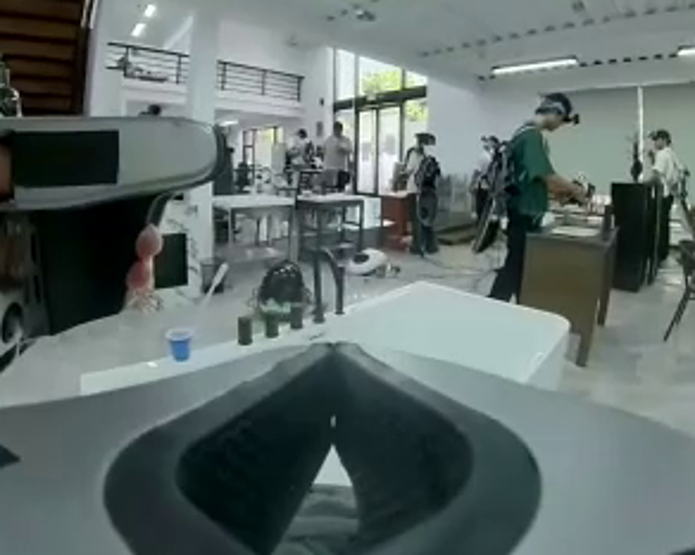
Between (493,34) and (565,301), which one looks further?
(493,34)

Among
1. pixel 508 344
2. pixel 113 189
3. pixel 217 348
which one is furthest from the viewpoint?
pixel 508 344

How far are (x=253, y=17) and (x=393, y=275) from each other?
3004 millimetres

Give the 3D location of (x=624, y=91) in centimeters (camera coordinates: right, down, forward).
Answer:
(396.9, -233.2, 383.9)

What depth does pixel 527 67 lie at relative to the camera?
3.789 meters

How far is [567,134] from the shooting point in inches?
179.60

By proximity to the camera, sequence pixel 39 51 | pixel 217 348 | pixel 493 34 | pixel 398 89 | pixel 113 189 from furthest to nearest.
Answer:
pixel 398 89
pixel 493 34
pixel 39 51
pixel 217 348
pixel 113 189

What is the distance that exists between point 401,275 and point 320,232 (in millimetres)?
970

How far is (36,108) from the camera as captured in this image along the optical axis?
9.730ft

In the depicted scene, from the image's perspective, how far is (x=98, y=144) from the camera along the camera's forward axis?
11.0 cm

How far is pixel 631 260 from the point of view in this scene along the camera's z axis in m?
2.963

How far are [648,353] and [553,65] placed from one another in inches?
142.26

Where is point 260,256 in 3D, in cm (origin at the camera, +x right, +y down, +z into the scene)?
(-85.0, -19.1, 350.0)

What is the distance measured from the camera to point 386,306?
1.529m

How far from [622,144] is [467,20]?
291.5 cm

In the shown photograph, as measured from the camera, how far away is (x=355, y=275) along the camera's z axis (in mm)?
3682

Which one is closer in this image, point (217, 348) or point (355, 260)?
point (217, 348)

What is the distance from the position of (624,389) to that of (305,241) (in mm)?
3241

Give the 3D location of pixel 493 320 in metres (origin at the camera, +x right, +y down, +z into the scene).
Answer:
(0.588, 0.190, 1.444)

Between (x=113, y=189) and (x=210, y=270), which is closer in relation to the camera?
(x=113, y=189)

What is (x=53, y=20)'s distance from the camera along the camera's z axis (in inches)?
85.94

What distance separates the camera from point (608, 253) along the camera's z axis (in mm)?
1892

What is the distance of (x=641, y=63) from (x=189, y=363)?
232.85 inches
